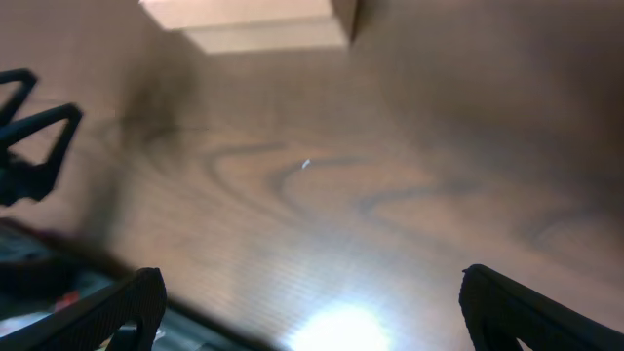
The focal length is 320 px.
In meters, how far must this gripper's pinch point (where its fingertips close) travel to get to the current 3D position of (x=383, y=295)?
0.217

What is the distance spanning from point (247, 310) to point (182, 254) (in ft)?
0.341

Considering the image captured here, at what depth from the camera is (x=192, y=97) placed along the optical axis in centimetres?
41.0

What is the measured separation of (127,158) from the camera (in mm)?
430

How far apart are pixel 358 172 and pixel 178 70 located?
0.287m

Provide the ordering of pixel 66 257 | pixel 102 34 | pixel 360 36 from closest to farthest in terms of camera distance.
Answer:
pixel 360 36 → pixel 66 257 → pixel 102 34

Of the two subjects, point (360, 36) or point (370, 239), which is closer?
point (370, 239)

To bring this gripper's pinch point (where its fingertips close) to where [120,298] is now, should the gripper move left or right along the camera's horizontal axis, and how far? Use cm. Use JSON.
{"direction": "left", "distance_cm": 4.5}

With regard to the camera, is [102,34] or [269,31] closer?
[269,31]

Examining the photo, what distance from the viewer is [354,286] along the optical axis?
29.7 cm

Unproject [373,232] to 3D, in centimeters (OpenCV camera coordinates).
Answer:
(6.1, 5.5, 30.0)

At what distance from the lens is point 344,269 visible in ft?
0.994

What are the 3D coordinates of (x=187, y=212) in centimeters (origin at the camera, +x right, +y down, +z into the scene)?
(-14.5, 4.5, 37.8)

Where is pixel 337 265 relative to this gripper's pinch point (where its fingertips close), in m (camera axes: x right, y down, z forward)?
(0.028, 0.054, 0.211)

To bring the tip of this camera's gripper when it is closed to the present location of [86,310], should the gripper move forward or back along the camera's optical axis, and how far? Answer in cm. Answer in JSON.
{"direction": "back", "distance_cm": 2.9}

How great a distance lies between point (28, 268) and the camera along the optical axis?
36.8 centimetres

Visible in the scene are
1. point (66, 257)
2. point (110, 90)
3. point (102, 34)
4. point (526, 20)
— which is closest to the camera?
point (526, 20)

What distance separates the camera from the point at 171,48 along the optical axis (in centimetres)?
44.0

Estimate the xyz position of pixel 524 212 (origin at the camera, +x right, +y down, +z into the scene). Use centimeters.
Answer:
(17.9, 3.2, 26.1)

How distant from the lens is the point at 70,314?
0.064m

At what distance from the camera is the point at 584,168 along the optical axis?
0.829ft

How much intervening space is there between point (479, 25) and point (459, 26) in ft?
0.056

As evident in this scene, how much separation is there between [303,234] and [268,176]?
0.246 ft

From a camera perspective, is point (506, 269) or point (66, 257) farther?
point (66, 257)

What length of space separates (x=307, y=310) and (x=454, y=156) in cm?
20.2

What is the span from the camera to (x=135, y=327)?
0.084 meters

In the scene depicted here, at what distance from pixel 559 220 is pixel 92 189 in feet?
1.780
